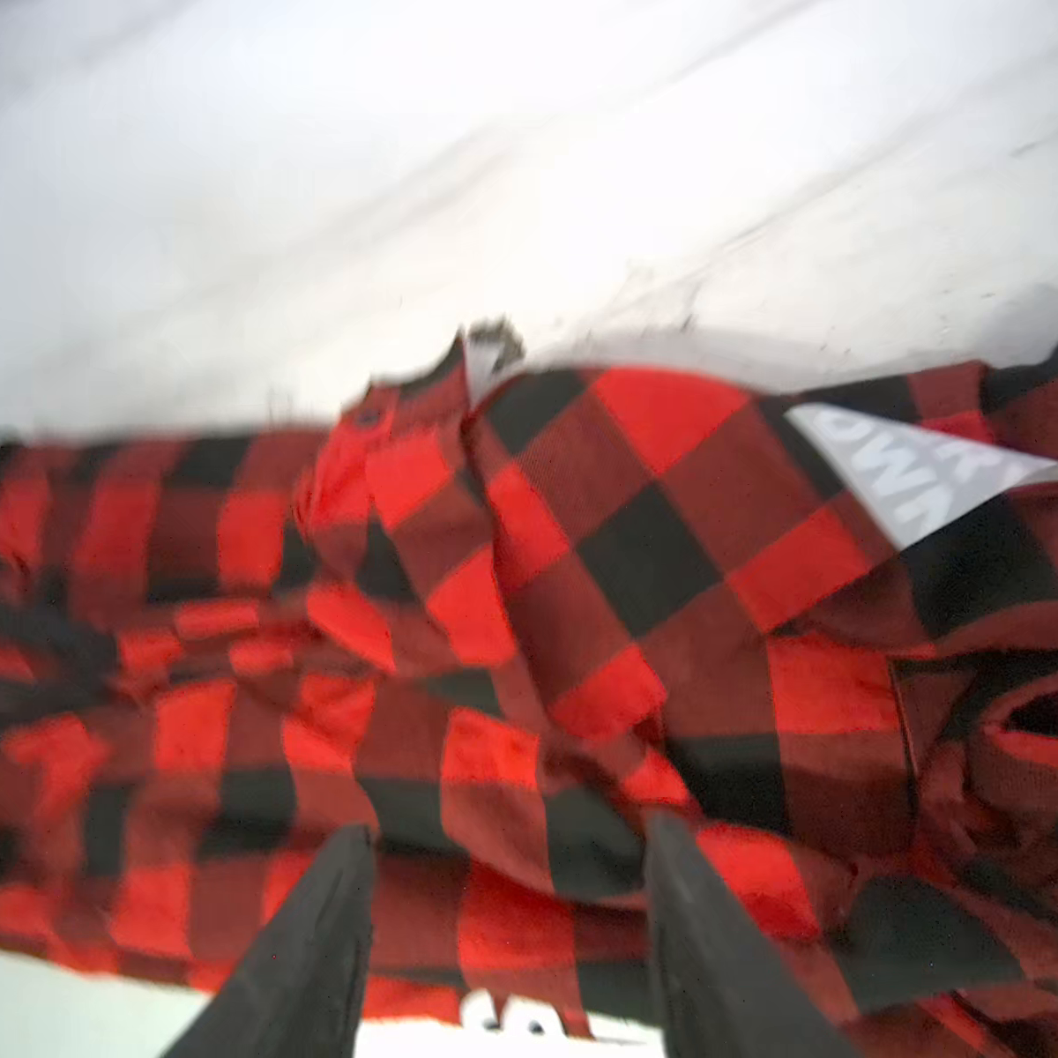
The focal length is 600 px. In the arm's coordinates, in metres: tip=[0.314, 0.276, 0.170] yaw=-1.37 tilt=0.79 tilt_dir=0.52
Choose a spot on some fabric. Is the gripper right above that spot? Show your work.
Fabric: pixel (526, 619)
Spot straight below the gripper: (604, 763)
Error right in the picture ≈ -0.021 m
Error up in the picture ≈ 0.046 m
Picture right, in the arm's axes = (cos(yaw), sin(yaw)) = (cos(-1.37), sin(-1.37)) = (0.199, -0.980)
Picture up, in the arm's axes = (-sin(yaw), cos(yaw)) = (0.980, 0.199)
Move = error right · picture right + error up · picture up = -0.021 · (0.199, -0.980) + 0.046 · (0.980, 0.199) = (0.041, 0.030) m
Target = tip + move = (0.314, 0.276) + (0.041, 0.030) = (0.355, 0.306) m
Length of the move = √(0.041² + 0.030²) = 0.051 m
Lined up (within 0.02 m)? 0.051 ≥ 0.02, so no
